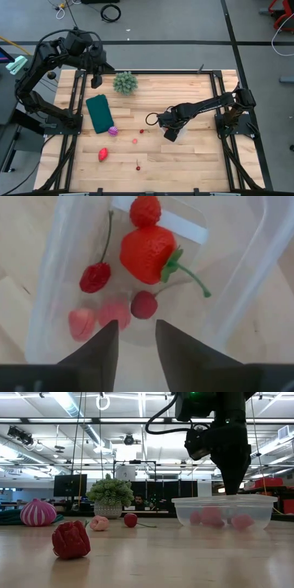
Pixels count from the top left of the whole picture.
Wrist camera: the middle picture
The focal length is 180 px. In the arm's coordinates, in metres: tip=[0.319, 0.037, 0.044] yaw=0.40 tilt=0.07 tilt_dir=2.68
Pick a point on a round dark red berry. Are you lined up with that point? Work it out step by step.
Round dark red berry: at (144, 304)
Going straight down, the gripper lands at: (138, 300)
Error right in the picture: about 0.005 m
Error up in the picture: about -0.003 m
Picture right, in the arm's axes = (cos(yaw), sin(yaw)) = (cos(0.40), sin(0.40)) = (0.921, 0.389)
Picture up, in the arm's axes = (-sin(yaw), cos(yaw)) = (-0.389, 0.921)
Move = error right * picture right + error up * picture up = 0.005 * (0.921, 0.389) + (-0.003) * (-0.389, 0.921) = (0.006, -0.001) m
New position = tip + move = (0.319, 0.037) + (0.006, -0.001) = (0.325, 0.036) m
Distance to move = sqrt(0.006^2 + (-0.001)^2) = 0.006 m
Lined up (within 0.02 m)? 0.006 < 0.02, so yes
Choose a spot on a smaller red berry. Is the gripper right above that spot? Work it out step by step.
Smaller red berry: at (144, 210)
Going straight down, the gripper lands at: (138, 300)
Error right in the picture: about 0.002 m
Error up in the picture: about 0.070 m
Picture right, in the arm's axes = (cos(yaw), sin(yaw)) = (cos(0.40), sin(0.40)) = (0.921, 0.389)
Picture up, in the arm's axes = (-sin(yaw), cos(yaw)) = (-0.389, 0.921)
Move = error right * picture right + error up * picture up = 0.002 * (0.921, 0.389) + 0.070 * (-0.389, 0.921) = (-0.025, 0.065) m
New position = tip + move = (0.319, 0.037) + (-0.025, 0.065) = (0.294, 0.102) m
Distance to move = sqrt((-0.025)^2 + 0.065^2) = 0.070 m
Lined up (within 0.02 m)? 0.070 >= 0.02, so no
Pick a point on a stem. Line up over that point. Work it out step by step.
Stem: at (107, 240)
Going straight down, the gripper lands at: (138, 300)
Error right in the picture: about -0.026 m
Error up in the picture: about 0.049 m
Picture right, in the arm's axes = (cos(yaw), sin(yaw)) = (cos(0.40), sin(0.40)) = (0.921, 0.389)
Picture up, in the arm's axes = (-sin(yaw), cos(yaw)) = (-0.389, 0.921)
Move = error right * picture right + error up * picture up = -0.026 * (0.921, 0.389) + 0.049 * (-0.389, 0.921) = (-0.043, 0.035) m
New position = tip + move = (0.319, 0.037) + (-0.043, 0.035) = (0.276, 0.072) m
Distance to move = sqrt((-0.043)^2 + 0.035^2) = 0.055 m
Already lined up (within 0.02 m)? 0.055 >= 0.02, so no
